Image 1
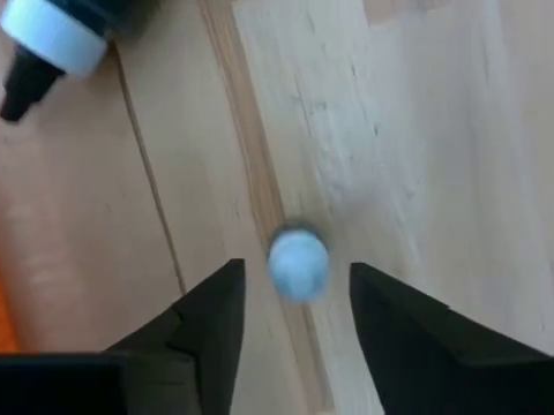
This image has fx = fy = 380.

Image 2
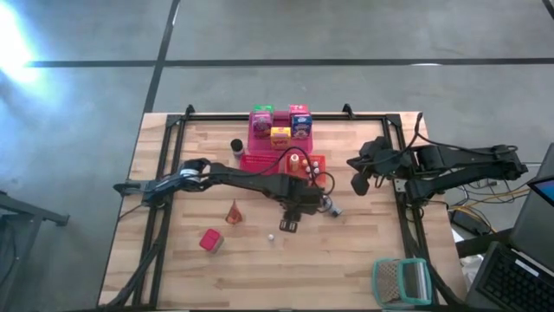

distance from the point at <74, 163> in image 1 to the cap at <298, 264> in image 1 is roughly 8.6 cm
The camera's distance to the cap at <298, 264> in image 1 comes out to 9.2 cm.
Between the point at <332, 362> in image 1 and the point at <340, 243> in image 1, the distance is 4.3 cm.
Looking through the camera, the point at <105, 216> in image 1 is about 12.6 cm away.
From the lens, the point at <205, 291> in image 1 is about 8.2 cm away.
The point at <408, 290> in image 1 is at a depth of 8.6 cm.
